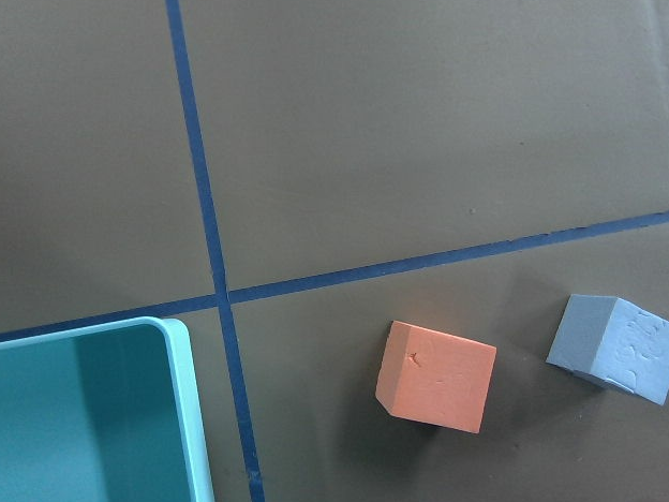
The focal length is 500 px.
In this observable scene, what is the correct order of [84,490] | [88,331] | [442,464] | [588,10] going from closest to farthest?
1. [88,331]
2. [84,490]
3. [442,464]
4. [588,10]

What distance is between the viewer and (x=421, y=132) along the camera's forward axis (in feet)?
1.322

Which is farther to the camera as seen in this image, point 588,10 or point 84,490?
point 588,10

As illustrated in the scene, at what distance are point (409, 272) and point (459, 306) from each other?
0.049 metres

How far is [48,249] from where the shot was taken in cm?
36.3

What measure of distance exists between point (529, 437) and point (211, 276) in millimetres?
284

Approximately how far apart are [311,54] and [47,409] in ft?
1.082

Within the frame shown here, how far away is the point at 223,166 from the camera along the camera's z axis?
38.2cm

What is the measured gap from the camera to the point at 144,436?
36.3 cm

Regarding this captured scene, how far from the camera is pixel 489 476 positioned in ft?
1.303

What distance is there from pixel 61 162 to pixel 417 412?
311 mm

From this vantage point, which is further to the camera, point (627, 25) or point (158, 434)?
point (627, 25)

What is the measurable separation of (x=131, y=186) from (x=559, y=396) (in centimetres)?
37.6

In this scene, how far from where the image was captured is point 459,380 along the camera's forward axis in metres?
0.336

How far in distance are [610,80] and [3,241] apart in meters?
0.499

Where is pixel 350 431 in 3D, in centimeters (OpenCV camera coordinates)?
(1.2, 14.0, 38.5)

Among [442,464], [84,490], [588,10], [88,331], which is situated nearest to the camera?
[88,331]

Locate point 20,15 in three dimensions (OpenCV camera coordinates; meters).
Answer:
(-0.233, -0.175, 0.368)

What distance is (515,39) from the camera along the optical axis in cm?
41.7

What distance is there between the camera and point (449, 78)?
40.8 centimetres

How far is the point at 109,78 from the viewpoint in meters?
0.374

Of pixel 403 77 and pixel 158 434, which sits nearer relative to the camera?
pixel 158 434

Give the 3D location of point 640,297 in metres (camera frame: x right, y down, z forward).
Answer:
(0.258, 0.039, 0.420)
